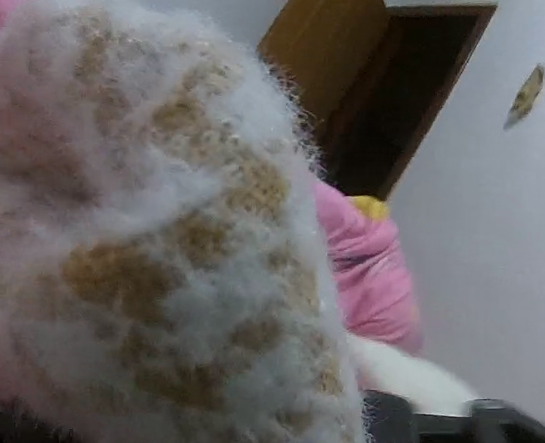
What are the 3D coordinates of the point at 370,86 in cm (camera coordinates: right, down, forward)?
(54.3, -73.6, 294.2)

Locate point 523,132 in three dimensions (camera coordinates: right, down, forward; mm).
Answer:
(951, -338, 1912)

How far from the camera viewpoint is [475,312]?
1739mm

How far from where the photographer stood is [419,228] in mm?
2124

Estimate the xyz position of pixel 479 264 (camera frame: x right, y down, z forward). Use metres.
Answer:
(0.720, 0.142, 1.816)

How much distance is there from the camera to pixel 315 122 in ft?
9.608

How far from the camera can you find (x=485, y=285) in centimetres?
175.2

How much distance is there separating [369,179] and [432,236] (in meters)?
0.587

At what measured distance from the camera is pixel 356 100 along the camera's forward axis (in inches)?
117.37

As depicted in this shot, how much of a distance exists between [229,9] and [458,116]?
4.072 feet

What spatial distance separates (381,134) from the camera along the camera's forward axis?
2649mm

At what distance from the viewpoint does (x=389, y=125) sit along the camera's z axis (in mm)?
2629

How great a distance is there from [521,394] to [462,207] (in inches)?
30.25

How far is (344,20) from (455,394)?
8.024 feet

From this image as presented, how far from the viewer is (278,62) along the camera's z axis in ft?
8.275

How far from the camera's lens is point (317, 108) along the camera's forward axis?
288.1 centimetres

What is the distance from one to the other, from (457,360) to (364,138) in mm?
1370
